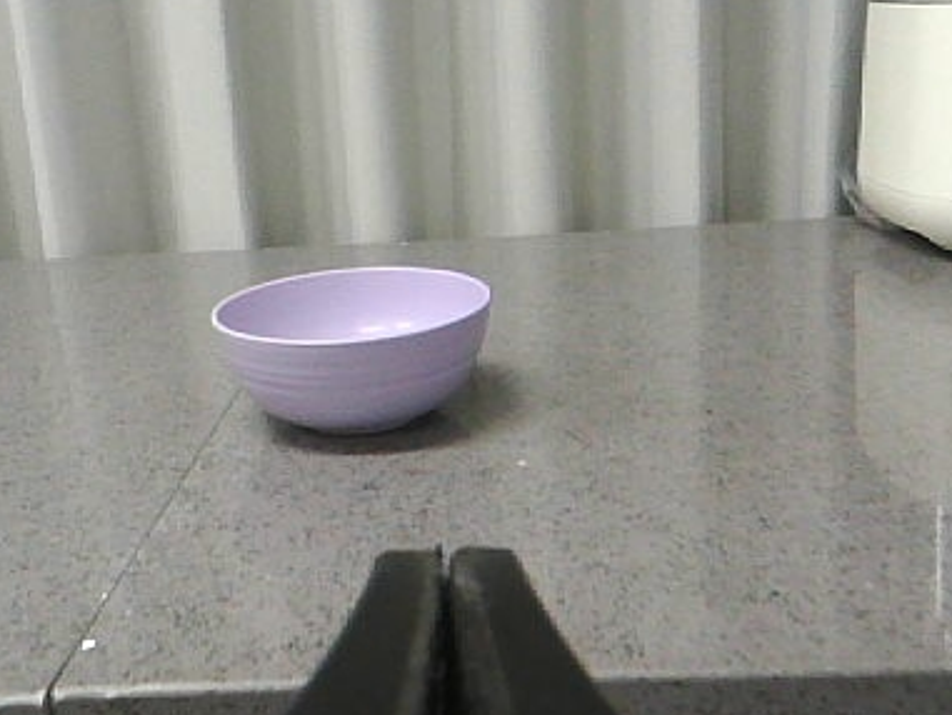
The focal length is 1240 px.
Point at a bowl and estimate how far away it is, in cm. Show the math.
Location: (341, 351)
Endpoints: (226, 348), (478, 348)
Size in pixels = 478 - 226 = 252 px
True size: about 11.2 cm
Depth = focal length * true size / size in pixels = 1240 * 11.2 / 252 = 55.1 cm
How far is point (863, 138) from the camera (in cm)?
88.5
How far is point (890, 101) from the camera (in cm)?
83.0
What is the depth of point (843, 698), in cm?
37.1
